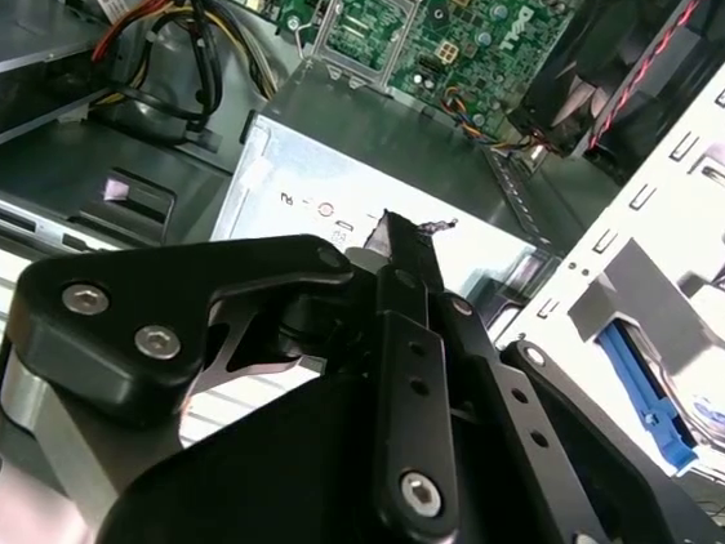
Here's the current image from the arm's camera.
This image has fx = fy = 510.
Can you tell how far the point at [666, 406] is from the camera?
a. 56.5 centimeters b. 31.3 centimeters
b
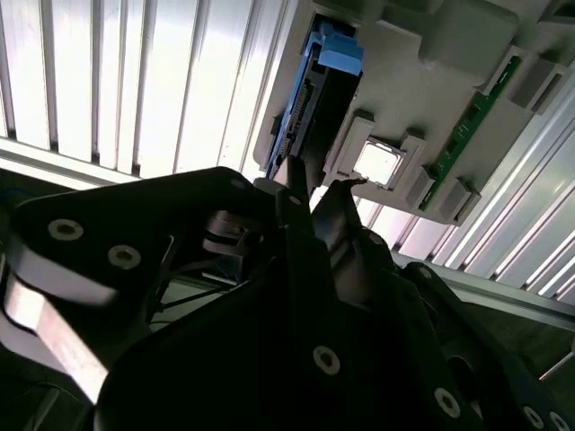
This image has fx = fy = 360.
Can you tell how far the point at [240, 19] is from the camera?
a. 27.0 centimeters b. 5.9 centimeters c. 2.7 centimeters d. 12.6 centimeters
a
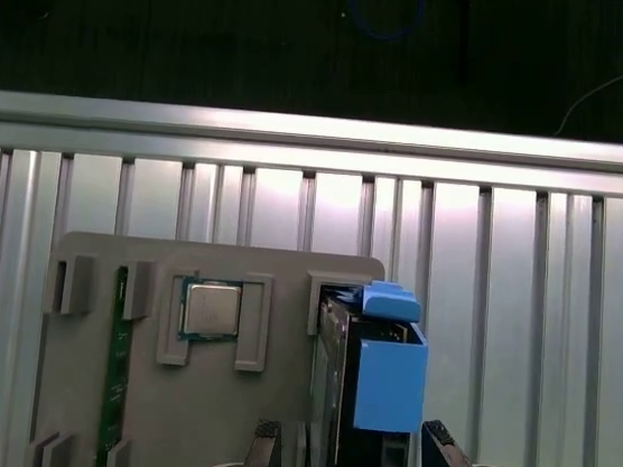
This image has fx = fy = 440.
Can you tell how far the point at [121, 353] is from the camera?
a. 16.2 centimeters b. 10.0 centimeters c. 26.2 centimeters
c
